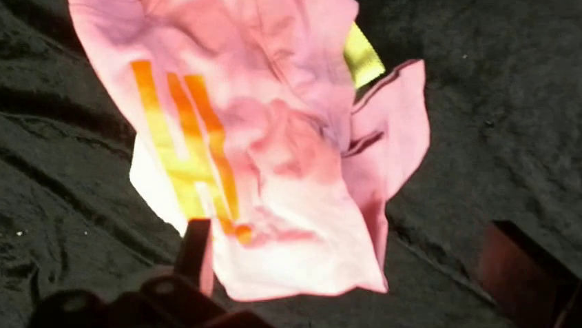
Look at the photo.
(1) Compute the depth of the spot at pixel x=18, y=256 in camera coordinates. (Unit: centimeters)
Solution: The camera is 51.8 centimeters from the spot at pixel x=18, y=256.
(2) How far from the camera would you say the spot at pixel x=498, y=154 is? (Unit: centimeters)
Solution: It's roughly 44.9 centimeters from the lens.
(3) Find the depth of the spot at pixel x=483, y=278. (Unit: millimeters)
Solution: Around 164 millimeters.
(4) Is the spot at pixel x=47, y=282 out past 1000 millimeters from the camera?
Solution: No
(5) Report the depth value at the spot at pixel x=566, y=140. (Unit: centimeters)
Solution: About 44.2 centimeters.
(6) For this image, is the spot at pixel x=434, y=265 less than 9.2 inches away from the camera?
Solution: No
